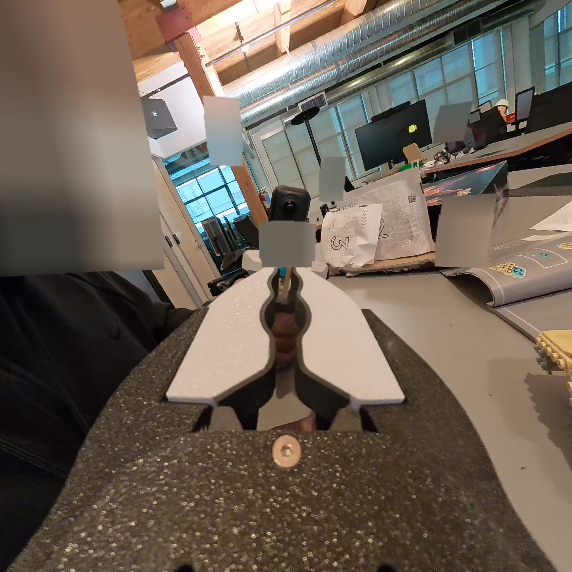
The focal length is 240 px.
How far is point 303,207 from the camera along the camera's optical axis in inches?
10.86

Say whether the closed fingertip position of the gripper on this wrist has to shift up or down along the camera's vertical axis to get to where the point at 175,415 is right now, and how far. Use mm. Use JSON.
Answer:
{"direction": "down", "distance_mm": 42}

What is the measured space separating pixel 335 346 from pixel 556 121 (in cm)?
367.9

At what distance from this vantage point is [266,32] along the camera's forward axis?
125.26 inches

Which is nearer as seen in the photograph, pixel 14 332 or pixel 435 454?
pixel 435 454

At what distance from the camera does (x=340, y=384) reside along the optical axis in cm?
6.7

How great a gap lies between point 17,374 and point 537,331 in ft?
1.286

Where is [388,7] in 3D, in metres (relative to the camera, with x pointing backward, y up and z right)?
(-3.471, 4.031, 1.480)

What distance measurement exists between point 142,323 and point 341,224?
387 mm

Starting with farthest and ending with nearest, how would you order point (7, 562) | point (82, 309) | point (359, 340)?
point (82, 309)
point (7, 562)
point (359, 340)

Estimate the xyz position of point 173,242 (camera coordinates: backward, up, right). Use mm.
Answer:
(-3359, 615, -1570)

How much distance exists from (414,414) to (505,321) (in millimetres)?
236

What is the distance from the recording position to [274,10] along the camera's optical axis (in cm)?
318.7

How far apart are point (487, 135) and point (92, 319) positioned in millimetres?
5019

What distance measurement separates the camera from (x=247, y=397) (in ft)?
0.226

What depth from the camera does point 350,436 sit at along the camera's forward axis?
0.052 m

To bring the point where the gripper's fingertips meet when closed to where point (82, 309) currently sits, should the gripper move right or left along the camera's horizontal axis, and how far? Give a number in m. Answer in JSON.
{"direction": "left", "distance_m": 0.209}

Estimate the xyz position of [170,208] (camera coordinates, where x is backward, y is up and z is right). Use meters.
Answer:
(-3.818, 1.239, -1.832)

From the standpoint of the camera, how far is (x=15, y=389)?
6.20 inches

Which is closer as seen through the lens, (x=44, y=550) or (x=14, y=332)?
(x=44, y=550)

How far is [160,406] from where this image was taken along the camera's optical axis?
6.1 centimetres

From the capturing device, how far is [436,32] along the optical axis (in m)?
4.204

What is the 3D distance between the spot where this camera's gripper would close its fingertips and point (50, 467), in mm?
196

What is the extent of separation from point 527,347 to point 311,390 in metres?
0.222

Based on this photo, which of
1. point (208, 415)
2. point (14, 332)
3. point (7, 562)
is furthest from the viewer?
point (14, 332)

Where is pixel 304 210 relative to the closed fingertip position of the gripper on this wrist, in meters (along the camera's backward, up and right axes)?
(-0.133, 0.078, 0.021)

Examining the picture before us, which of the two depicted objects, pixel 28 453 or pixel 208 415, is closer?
pixel 208 415
